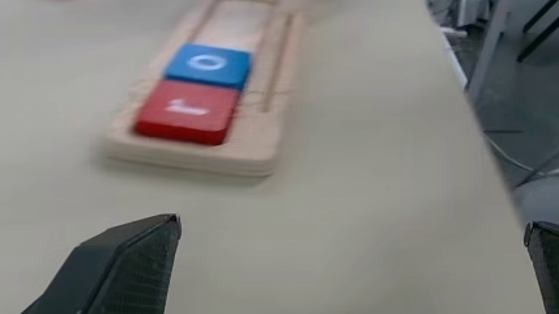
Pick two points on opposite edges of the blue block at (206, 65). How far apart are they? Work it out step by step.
True size ≈ 3.1 cm
Opposite edges: (172, 60), (248, 71)
Size in the image = √((248 − 172)² + (71 − 60)²) = 77 px
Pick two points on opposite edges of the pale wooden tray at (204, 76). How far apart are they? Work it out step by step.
True size ≈ 6.0 cm
Opposite edges: (148, 68), (295, 91)
Size in the image = √((295 − 148)² + (91 − 68)²) = 149 px
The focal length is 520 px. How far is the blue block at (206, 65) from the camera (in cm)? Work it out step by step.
Depth = focal length × true size / size in the image = 520 × 3.1 / 77 = 20.9 cm
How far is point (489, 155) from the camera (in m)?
0.20
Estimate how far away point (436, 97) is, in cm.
22.9
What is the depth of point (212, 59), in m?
0.21
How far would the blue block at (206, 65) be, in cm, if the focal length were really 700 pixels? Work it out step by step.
Depth = focal length × true size / size in the image = 700 × 3.1 / 77 = 28.2 cm
